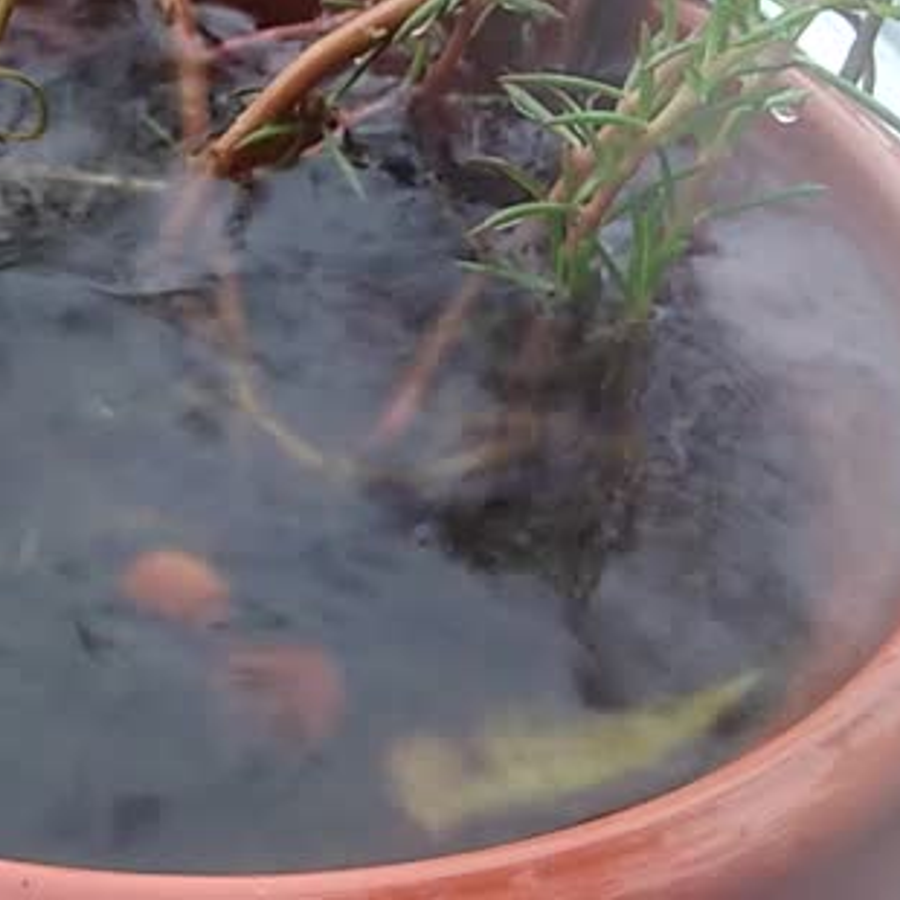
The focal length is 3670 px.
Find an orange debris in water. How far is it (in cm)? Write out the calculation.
Location: (288, 689)
Edges: (227, 654), (341, 721)
Size in the image = sqrt((341 - 227)**2 + (721 - 654)**2) = 132 px
Actual size ~ 1.5 cm
Distance from the camera = focal length * actual size / size in the image = 3670 * 1.5 / 132 = 41.7 cm
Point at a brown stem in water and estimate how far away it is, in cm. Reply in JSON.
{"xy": [405, 7], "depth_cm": 48.3}
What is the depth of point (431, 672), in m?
0.427
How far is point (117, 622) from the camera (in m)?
0.432
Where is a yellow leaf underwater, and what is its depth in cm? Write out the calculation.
Location: (547, 756)
Edges: (393, 794), (753, 689)
Size in the image = sqrt((753 - 393)**2 + (794 - 689)**2) = 375 px
Actual size ~ 4.3 cm
Distance from the camera = focal length * actual size / size in the image = 3670 * 4.3 / 375 = 42.1 cm
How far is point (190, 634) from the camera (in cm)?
43.1
